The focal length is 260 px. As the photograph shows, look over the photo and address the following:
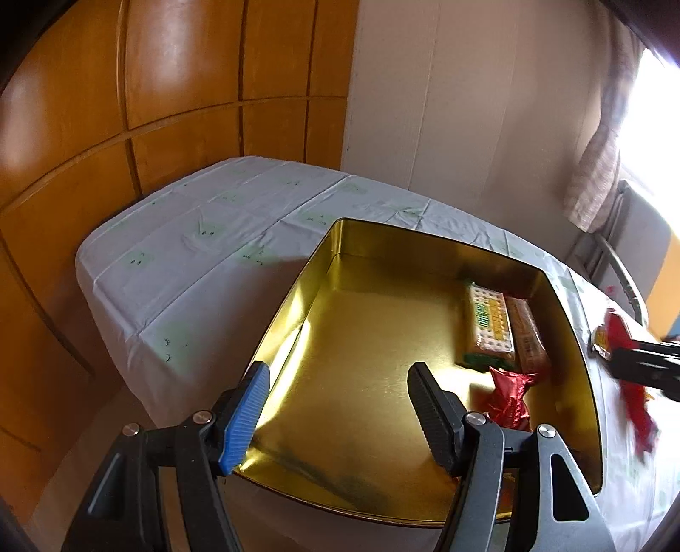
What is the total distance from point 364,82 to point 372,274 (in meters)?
1.318

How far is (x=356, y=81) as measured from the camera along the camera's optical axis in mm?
1037

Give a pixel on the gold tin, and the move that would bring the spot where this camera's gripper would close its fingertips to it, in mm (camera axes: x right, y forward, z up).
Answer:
(298, 306), offset (-34, 90, 26)

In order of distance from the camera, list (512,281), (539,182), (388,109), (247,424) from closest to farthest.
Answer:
1. (247,424)
2. (512,281)
3. (539,182)
4. (388,109)

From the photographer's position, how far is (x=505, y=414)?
6.54 inches

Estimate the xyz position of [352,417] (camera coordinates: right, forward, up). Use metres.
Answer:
(0.011, 0.179, -0.091)

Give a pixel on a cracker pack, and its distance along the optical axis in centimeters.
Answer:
(489, 325), 23.0 centimeters

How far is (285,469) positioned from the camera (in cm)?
14.5

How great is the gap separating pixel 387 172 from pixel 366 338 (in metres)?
1.329

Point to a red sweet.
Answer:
(508, 399)

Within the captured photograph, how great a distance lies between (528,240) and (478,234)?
1.070 m

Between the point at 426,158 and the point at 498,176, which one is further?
the point at 426,158

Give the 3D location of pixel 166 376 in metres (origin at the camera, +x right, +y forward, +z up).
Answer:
(-0.148, 0.181, -0.070)

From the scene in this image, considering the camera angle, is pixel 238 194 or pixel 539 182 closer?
pixel 238 194

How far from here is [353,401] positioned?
0.189m

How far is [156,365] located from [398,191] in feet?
1.652

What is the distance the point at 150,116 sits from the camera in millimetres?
386

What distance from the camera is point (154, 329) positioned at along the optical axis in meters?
0.211

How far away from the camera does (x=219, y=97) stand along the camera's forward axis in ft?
1.748

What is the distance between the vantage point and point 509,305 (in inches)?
10.02
